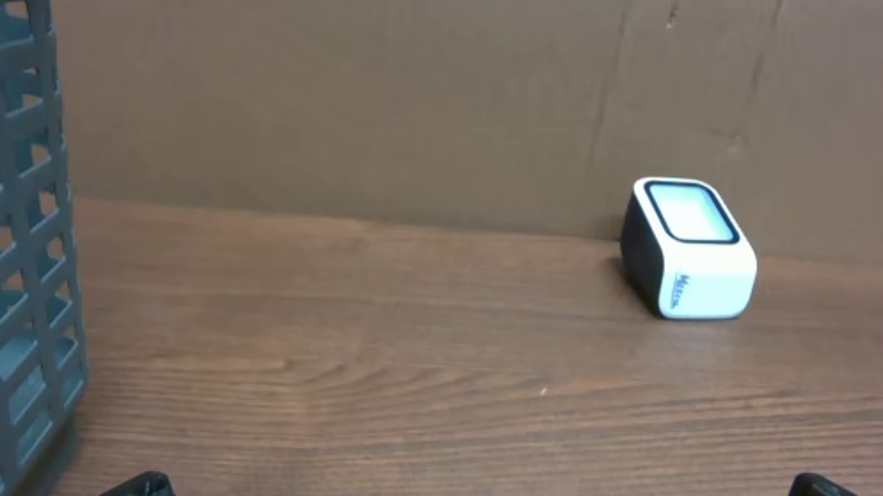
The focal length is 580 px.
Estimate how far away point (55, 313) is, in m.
0.26
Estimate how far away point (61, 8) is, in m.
0.53
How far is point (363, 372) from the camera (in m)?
0.39
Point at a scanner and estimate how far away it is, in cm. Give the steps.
Position in the image: (690, 249)
Endpoints: (620, 245), (753, 253)
Span in pixels = √((753 - 620)² + (253 - 245)²) = 133 px
Real span ≈ 11.6 cm
Depth = focal length × real span / span in pixels = 580 × 11.6 / 133 = 50.6 cm
